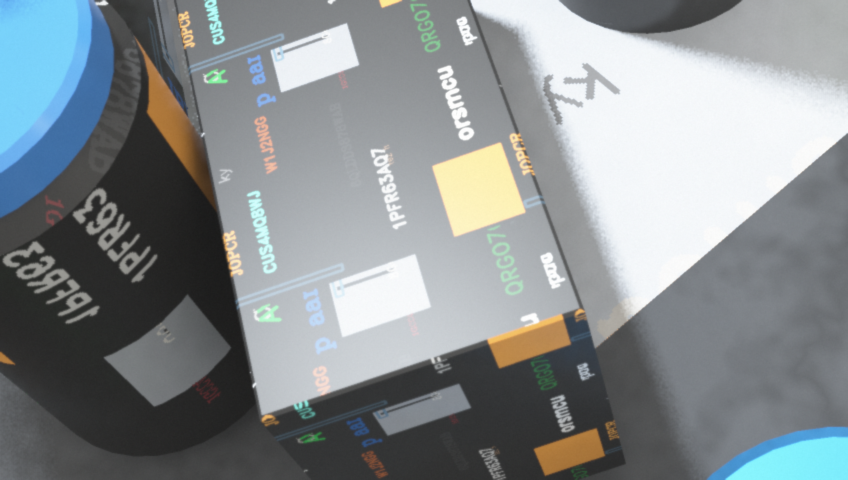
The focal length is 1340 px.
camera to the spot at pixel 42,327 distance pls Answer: 0.301 m
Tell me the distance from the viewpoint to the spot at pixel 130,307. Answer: 0.309 m
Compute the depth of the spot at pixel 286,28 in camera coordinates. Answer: 0.322 m
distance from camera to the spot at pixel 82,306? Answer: 0.300 m
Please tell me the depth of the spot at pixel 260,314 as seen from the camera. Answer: 0.285 m
